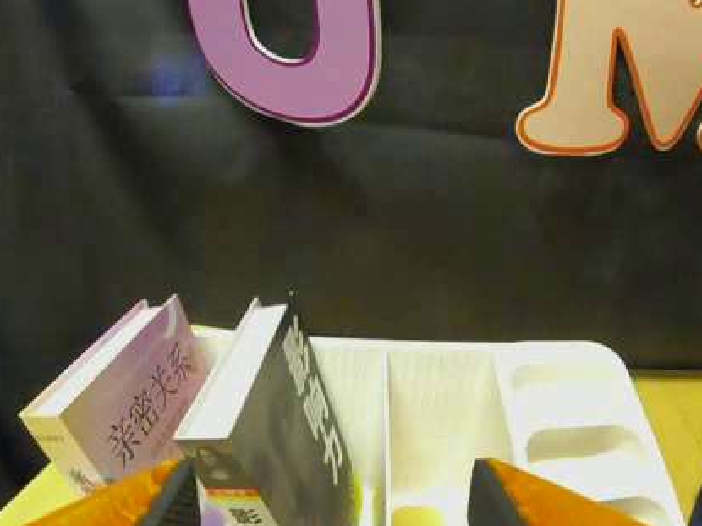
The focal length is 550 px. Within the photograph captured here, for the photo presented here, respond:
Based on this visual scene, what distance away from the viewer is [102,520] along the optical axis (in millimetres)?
103

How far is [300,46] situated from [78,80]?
25.1 cm

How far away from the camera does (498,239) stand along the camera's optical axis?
55.7 centimetres

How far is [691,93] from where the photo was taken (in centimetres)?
42.5

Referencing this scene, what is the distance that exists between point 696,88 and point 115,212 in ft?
2.096

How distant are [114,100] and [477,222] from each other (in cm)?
41.9

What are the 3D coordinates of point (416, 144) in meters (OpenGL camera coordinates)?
(0.065, 0.131, -0.516)

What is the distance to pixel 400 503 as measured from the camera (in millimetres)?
451

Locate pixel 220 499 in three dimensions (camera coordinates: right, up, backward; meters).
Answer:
(-0.061, -0.129, -0.231)

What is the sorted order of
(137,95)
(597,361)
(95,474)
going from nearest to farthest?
(95,474), (597,361), (137,95)

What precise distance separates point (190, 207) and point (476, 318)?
1.174ft

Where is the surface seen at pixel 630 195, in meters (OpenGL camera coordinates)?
(0.289, 0.076, -0.503)

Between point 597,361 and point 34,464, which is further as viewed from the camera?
point 34,464

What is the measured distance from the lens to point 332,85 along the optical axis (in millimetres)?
492

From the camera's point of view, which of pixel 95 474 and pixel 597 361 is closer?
pixel 95 474

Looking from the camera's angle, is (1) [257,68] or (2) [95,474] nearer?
(2) [95,474]

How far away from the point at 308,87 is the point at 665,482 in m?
0.479

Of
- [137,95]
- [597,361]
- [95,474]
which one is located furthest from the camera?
[137,95]

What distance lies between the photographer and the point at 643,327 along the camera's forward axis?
584mm

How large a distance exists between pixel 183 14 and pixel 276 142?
18.4cm

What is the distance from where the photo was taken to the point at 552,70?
0.446 meters

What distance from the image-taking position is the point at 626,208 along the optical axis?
0.512 m

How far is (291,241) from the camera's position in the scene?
1.967ft
